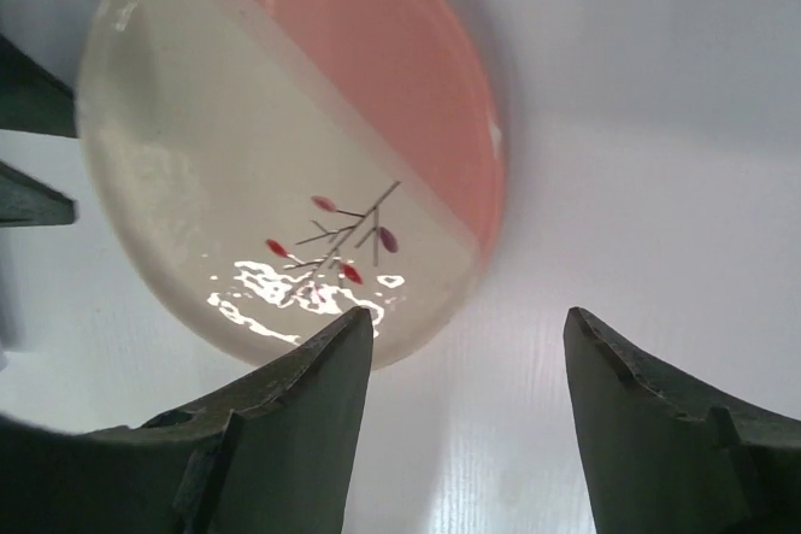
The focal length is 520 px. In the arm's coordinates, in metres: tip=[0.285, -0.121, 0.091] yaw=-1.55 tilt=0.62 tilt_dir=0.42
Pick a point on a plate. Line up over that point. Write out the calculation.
Plate: pixel (287, 118)
Where the gripper would land: (521, 235)
Error right in the picture ≈ -0.109 m
Error up in the picture ≈ 0.047 m
Picture right, in the arm's axes = (cos(yaw), sin(yaw)) = (cos(-1.55), sin(-1.55)) = (0.021, -1.000)
Picture up, in the arm's axes = (-sin(yaw), cos(yaw)) = (1.000, 0.021)
Move = error right × picture right + error up × picture up = -0.109 × (0.021, -1.000) + 0.047 × (1.000, 0.021) = (0.045, 0.110) m
Target = tip + move = (0.285, -0.121) + (0.045, 0.110) = (0.330, -0.011) m
Distance to move = √(0.045² + 0.110²) = 0.119 m
Lined up before the move (within 0.02 m)? 0.119 ≥ 0.02, so no
